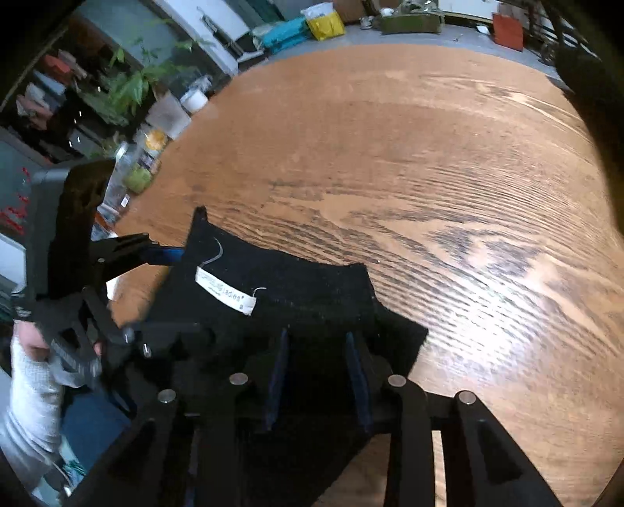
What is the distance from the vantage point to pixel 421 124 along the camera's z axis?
237 mm

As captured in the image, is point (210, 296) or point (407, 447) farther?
point (210, 296)

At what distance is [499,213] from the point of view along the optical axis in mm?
173

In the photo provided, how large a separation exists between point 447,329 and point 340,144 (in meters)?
0.246

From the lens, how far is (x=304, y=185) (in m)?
0.277

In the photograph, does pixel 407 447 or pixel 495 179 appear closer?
pixel 407 447

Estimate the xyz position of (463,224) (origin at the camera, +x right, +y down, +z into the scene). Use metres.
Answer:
(0.141, -0.039, 0.187)

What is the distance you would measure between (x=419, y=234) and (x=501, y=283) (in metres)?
0.090

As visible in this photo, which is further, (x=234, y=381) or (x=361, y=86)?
(x=361, y=86)

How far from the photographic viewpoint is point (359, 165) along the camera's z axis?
0.254m

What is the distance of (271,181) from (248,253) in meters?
0.110

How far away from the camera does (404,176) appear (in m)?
0.227

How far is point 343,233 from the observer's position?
0.774ft

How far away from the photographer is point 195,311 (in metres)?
0.238

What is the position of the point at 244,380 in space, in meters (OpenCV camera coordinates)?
(-0.024, 0.040, 0.076)

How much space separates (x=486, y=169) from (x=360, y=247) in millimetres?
168

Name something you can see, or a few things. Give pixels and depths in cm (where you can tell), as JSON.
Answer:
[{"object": "garment", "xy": [312, 281], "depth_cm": 22.2}, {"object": "plant", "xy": [129, 86]}]

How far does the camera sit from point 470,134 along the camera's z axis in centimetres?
20.6
